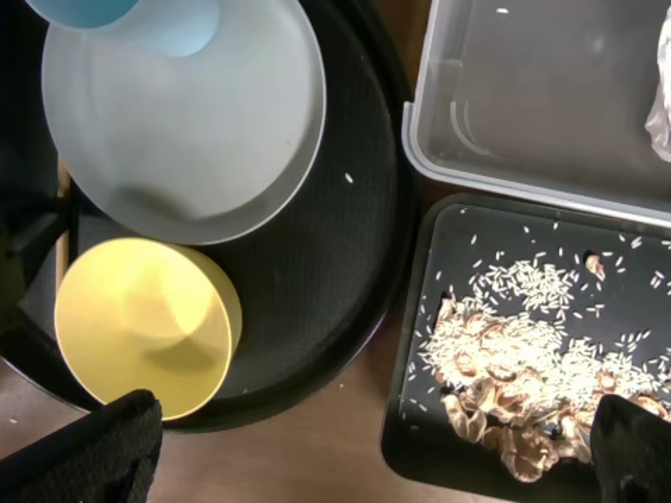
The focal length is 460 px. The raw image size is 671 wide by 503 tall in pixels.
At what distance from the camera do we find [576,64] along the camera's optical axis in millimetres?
258

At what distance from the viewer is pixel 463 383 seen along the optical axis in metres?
0.307

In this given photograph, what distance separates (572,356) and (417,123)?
7.27 inches

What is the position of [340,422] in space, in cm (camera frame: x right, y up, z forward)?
(0.4, -12.6, 33.5)

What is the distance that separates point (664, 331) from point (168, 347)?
13.59 inches

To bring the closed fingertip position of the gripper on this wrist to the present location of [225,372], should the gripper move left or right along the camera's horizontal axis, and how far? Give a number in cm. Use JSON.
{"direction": "left", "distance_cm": 7.9}

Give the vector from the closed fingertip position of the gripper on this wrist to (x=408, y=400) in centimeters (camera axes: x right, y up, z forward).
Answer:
(4.5, -7.1, 22.5)

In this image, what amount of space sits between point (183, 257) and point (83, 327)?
0.298ft

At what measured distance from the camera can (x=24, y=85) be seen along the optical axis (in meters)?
0.333

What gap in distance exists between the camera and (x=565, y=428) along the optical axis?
0.296m

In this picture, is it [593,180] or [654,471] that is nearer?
[654,471]

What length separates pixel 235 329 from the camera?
315 mm

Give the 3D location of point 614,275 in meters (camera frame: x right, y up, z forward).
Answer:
(0.180, -0.016, 0.277)

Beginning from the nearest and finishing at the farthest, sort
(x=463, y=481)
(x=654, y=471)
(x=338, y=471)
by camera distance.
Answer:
(x=654, y=471), (x=463, y=481), (x=338, y=471)

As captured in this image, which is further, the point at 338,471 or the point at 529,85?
the point at 338,471

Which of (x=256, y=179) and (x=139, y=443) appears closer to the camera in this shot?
(x=139, y=443)

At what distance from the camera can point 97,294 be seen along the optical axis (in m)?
0.330

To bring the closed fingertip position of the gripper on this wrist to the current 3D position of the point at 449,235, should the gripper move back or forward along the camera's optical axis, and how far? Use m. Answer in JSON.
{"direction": "forward", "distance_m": 0.199}

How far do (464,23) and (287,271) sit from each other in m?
0.196

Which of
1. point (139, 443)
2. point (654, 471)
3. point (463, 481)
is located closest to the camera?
point (654, 471)

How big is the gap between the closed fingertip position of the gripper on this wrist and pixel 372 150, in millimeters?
223

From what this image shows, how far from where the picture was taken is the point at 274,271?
1.058 feet

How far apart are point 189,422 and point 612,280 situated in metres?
0.315

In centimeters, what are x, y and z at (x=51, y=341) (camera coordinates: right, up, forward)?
(-22.0, -7.0, 36.9)

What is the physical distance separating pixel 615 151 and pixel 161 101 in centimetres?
29.5

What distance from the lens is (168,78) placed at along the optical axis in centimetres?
31.0

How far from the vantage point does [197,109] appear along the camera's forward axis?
31.0cm
